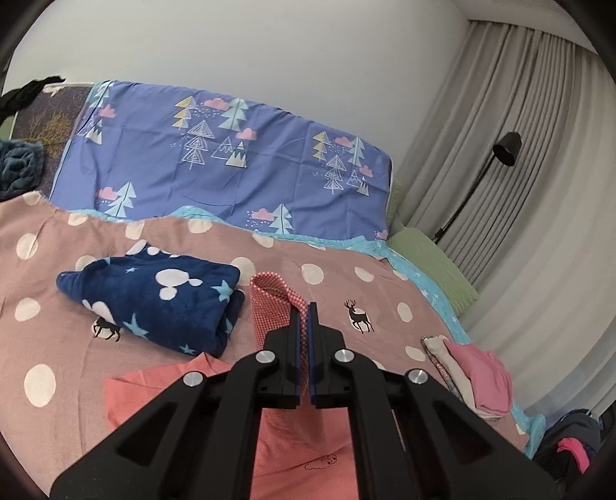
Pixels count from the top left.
* **depth of the surface at (169,349):** 12.2 inches
* **the surface at (499,258) z-depth:** 33.0 inches
* **the surface at (367,55) z distance from camera:** 35.3 inches
* **distance the surface at (125,302) to the surface at (367,55):** 55.1 inches
* **viewer distance to the surface at (246,84):** 31.5 inches
* **3D dist the surface at (246,84) to the surface at (169,349):** 39.0 inches
